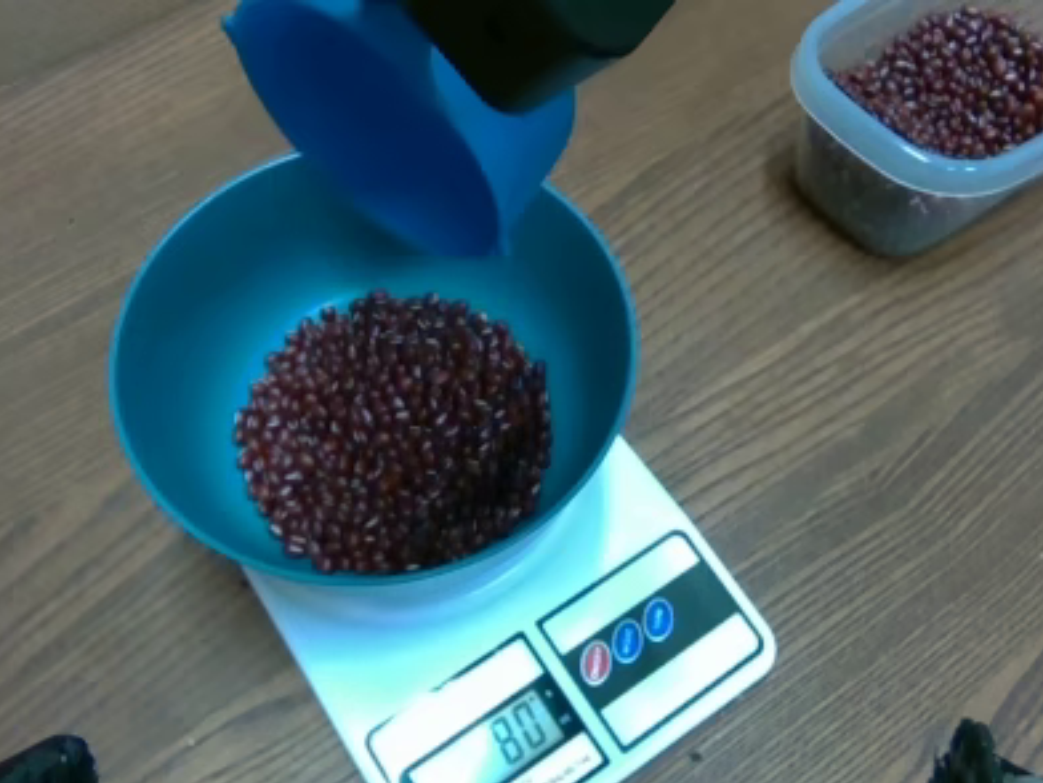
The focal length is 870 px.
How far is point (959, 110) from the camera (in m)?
0.410
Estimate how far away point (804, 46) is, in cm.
38.0
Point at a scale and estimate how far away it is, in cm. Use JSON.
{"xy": [514, 675], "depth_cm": 31.2}
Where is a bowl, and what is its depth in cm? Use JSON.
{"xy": [272, 254], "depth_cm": 32.5}
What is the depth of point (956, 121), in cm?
40.7
